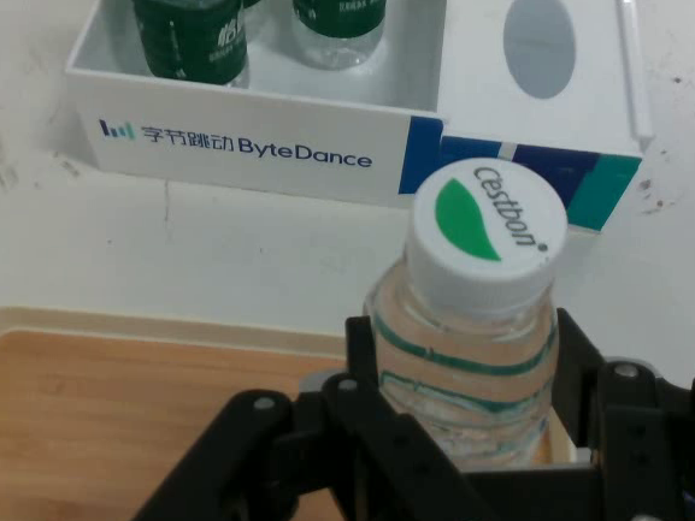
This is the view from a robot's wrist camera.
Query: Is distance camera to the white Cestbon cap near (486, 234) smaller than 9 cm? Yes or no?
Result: no
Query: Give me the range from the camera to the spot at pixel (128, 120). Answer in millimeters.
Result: approximately 395 mm
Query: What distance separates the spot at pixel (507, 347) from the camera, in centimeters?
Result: approximately 16.4 cm
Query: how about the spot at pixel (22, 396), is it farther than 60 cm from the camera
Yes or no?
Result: no
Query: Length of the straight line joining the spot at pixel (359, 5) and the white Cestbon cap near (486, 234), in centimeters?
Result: approximately 32.7 cm
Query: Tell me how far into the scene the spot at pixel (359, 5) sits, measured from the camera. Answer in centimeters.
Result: approximately 44.3 cm
